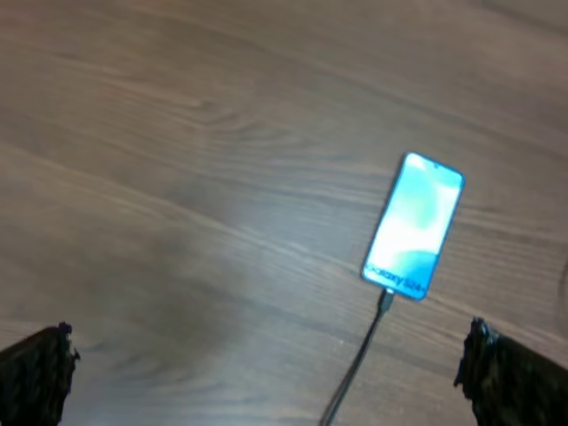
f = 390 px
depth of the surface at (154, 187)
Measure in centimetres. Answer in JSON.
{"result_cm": 41.3}
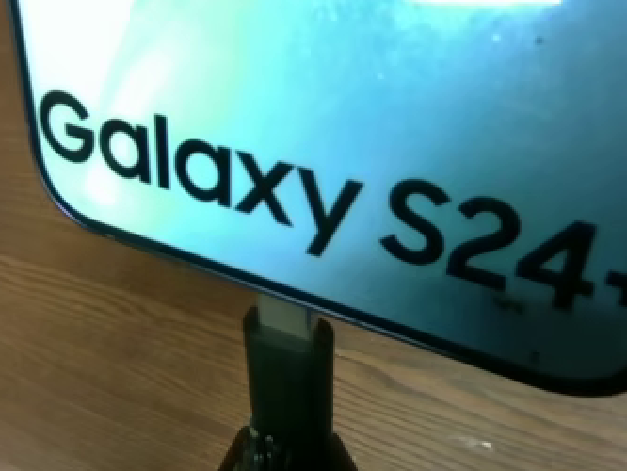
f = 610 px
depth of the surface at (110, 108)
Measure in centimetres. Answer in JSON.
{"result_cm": 6.9}
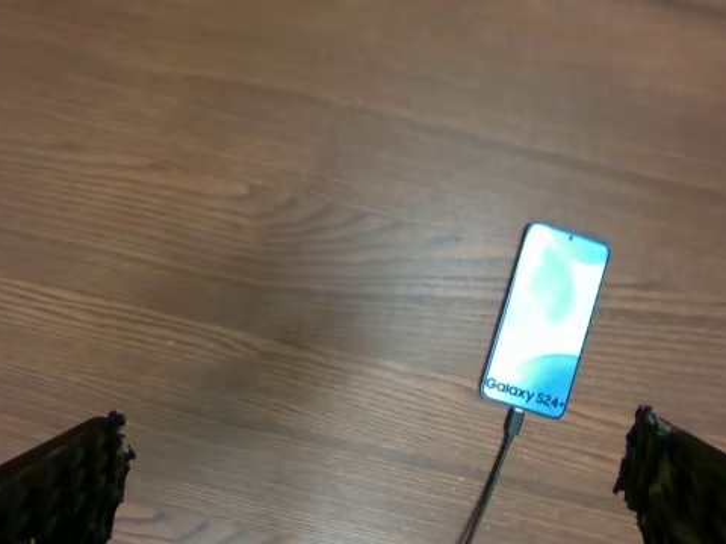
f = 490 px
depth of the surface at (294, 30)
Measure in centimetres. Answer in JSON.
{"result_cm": 42.9}
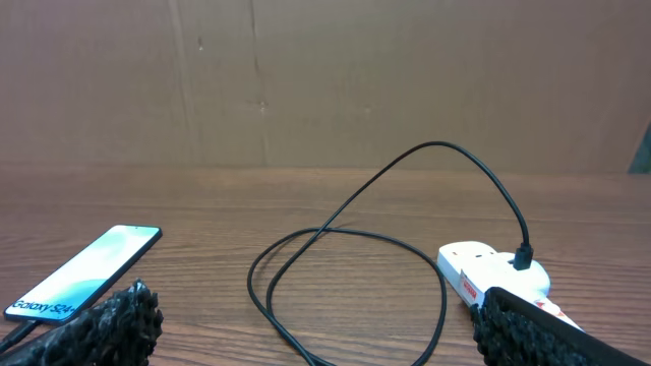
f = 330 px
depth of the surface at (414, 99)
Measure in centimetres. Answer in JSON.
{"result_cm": 56.9}
